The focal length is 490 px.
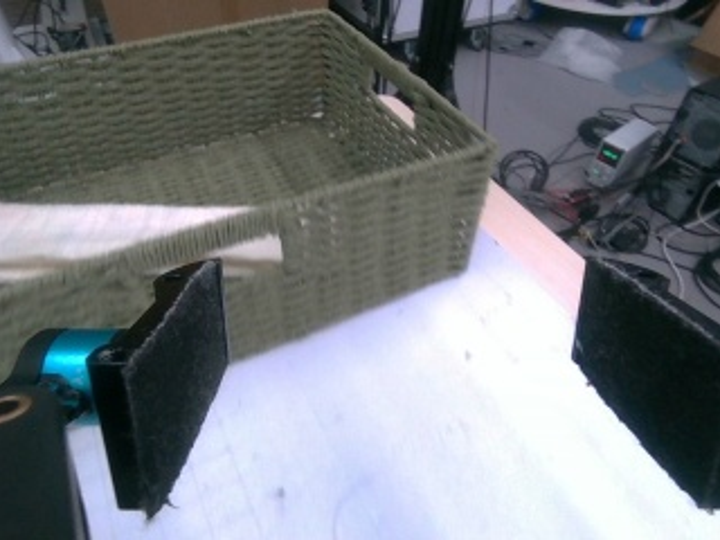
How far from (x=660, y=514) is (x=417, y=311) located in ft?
0.631

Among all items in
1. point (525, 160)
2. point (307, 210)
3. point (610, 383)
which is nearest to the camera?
point (610, 383)

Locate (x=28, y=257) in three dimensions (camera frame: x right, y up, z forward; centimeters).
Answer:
(-25.2, 0.9, 36.4)

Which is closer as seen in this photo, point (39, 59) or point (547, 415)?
point (547, 415)

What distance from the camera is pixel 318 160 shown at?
487 mm

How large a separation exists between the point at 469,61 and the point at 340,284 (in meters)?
2.107

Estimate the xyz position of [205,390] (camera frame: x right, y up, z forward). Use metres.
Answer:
(-0.029, -0.023, 0.091)

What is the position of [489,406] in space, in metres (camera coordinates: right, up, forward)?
(0.085, -0.090, 0.324)

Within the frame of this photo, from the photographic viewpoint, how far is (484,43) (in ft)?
7.339

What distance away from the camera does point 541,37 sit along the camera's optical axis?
232.9cm

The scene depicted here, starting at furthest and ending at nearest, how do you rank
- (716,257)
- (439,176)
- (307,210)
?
(716,257)
(439,176)
(307,210)

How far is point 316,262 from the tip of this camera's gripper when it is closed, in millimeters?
200

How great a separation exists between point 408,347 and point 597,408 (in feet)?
0.429

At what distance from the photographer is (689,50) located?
7.541ft

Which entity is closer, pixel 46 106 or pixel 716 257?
pixel 46 106

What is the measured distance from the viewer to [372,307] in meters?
0.371

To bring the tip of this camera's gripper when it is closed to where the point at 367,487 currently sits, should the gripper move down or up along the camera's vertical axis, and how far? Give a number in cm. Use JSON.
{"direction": "down", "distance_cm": 12.1}

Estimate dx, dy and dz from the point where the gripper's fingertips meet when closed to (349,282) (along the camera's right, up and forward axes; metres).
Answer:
(-0.014, -0.002, 0.226)

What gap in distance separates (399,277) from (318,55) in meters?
0.264

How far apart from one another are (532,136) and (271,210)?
67.61 inches

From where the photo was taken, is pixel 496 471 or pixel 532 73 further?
pixel 532 73

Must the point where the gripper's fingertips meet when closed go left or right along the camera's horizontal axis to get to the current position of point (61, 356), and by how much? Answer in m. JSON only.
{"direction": "left", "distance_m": 0.052}

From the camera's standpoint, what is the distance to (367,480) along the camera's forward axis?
0.288 m

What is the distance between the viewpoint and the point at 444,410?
0.321 metres

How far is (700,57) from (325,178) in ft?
8.109

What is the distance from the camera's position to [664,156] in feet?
4.553

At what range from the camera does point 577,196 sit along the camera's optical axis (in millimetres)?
1487
